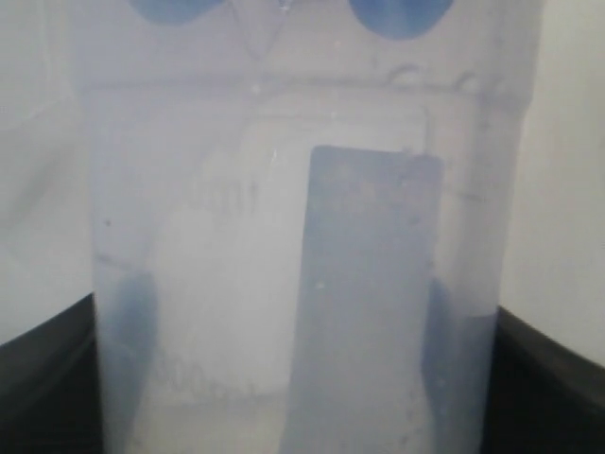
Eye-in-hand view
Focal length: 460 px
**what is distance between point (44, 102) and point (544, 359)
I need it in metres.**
0.505 m

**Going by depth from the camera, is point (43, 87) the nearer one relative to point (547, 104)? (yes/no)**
no

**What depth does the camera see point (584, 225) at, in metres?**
0.186 m

